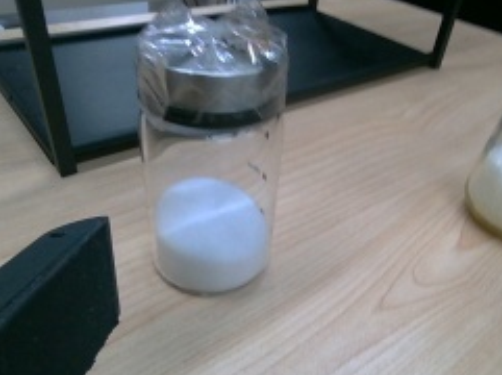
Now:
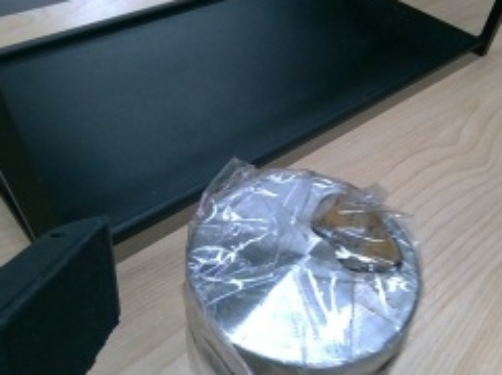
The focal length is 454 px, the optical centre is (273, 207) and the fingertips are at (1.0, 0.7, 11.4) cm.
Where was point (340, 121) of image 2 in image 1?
[306, 97]
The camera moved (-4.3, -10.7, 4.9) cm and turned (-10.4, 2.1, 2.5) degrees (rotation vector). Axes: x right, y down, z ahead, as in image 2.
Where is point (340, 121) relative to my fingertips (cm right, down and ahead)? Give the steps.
Match in image 1: (306, 97)
Lens distortion: small
With the camera's turn undone = (306, 97) rotated by (10.4, -2.1, -2.5) degrees = (284, 4)
Disparity in y = 4 - 121 = -117 px
Pixels from centre = 4 - 207 = -203 px
Depth = (focal length × move down - pixels from centre × move ahead) / disparity = (454 × (-10.7) - (-203) × 4.9) / (-117) = (-4857.8 - (-994.7)) / (-117) = -3863.1 / (-117) = 33.0 cm
Right of the camera = (x - centre x) × depth / focal length = (340 - 273) × 33.0 / 454 = 4.9 cm
Down from the camera = (y - centre y) × depth / focal length = (121 - 207) × 33.0 / 454 = -6.3 cm
Offset = (right, down, depth) - fingertips = (4.9, -6.3, 33.0) - (1.0, 0.7, 11.4) = (3.9, -7.0, 21.6) cm
Between the fingers? no
